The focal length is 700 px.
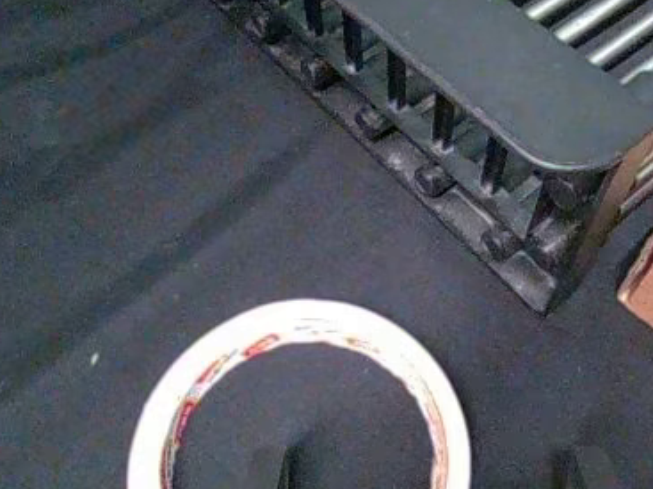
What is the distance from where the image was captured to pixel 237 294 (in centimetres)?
23.0

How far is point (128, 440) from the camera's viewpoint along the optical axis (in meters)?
0.21

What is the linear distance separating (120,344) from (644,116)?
0.17 metres

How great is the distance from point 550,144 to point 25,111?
0.21 m

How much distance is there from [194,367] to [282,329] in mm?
27

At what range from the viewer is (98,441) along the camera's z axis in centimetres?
20.8

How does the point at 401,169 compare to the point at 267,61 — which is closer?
the point at 401,169

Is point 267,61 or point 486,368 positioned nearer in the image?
point 486,368

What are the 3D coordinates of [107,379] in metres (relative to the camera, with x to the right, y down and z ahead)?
(-0.065, 0.041, 0.218)

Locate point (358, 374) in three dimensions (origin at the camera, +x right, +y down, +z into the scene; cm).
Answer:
(1.0, 3.9, 21.1)

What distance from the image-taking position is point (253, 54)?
0.29 metres

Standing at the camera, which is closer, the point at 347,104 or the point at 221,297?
the point at 221,297

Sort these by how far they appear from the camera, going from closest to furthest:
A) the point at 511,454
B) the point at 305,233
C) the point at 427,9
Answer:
the point at 427,9
the point at 511,454
the point at 305,233

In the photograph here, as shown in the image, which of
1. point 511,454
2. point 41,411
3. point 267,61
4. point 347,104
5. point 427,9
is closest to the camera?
point 427,9

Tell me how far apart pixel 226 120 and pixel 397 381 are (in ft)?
0.40

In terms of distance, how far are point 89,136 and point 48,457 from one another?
120mm

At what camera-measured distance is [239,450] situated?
0.20 m

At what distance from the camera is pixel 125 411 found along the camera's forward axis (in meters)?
0.21

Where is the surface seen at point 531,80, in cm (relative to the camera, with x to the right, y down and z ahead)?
(4.5, -3.6, 15.0)

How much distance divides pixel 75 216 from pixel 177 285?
4.8cm

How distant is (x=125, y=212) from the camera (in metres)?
0.25

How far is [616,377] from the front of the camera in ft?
0.66

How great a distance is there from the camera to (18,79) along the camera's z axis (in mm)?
289
